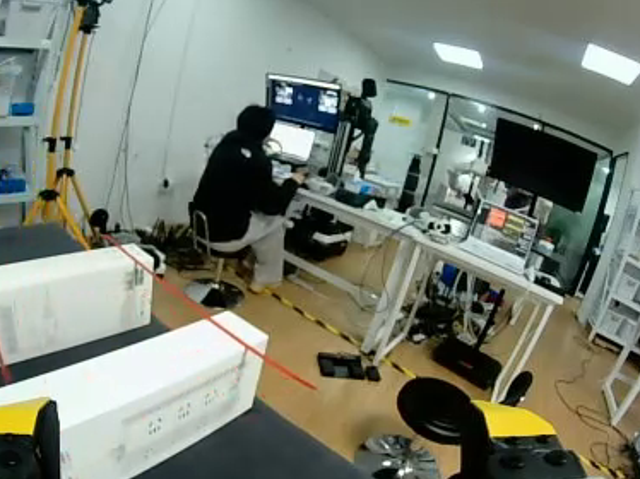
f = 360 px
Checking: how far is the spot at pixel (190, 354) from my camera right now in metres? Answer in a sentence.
It's 0.30m away.
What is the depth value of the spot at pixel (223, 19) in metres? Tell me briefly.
About 2.73m from the camera.
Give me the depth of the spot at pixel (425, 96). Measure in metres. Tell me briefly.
Roughly 5.48m.
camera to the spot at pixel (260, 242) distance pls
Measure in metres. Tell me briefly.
2.18m.
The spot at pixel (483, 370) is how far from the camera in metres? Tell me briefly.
About 1.95m from the camera.
